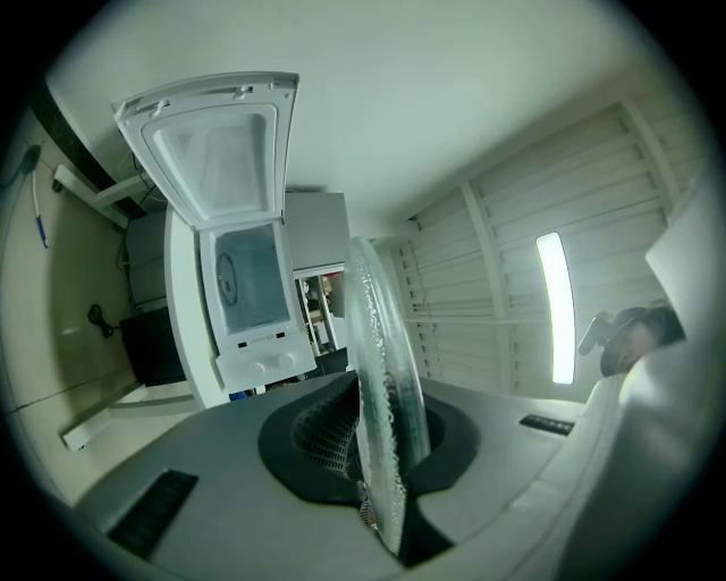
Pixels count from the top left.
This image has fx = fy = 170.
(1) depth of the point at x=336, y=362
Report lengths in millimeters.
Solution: 1230 millimeters
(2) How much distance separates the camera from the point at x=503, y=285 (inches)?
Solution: 59.4 inches
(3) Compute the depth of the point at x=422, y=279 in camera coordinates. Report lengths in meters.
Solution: 2.578 meters
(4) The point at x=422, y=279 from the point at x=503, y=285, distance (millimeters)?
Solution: 1208 millimeters
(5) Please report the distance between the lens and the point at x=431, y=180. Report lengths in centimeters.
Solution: 140.0 centimeters
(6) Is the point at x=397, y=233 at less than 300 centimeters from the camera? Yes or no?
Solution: Yes
